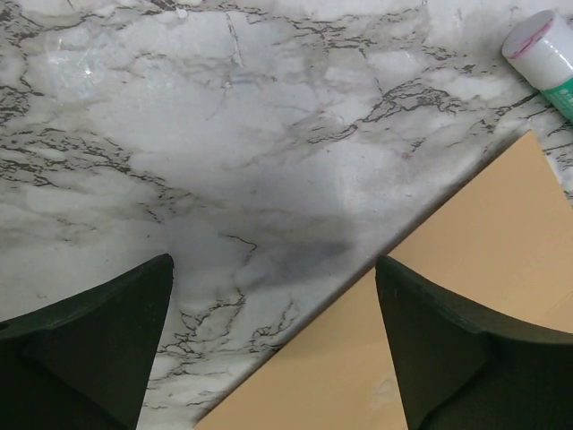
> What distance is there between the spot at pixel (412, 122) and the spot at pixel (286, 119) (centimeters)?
The 3D distance between the spot at pixel (412, 122) and the spot at pixel (286, 119) comes to 5.4 centimeters.
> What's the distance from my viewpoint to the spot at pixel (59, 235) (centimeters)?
The spot at pixel (59, 235) appears at a camera distance of 14.1 centimeters.
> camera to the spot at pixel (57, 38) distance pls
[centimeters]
From the look of it, the spot at pixel (57, 38) is 11.7 centimeters from the camera.
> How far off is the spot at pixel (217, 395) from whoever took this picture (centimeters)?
The spot at pixel (217, 395) is at a depth of 18.5 centimeters.
